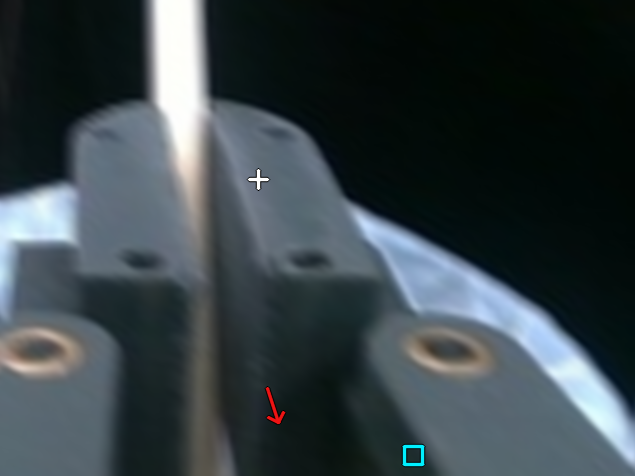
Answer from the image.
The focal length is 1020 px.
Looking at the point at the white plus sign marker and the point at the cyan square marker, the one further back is the point at the white plus sign marker.
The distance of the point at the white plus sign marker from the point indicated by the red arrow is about 0.02 metres.
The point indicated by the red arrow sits 0.09 metres from the camera.
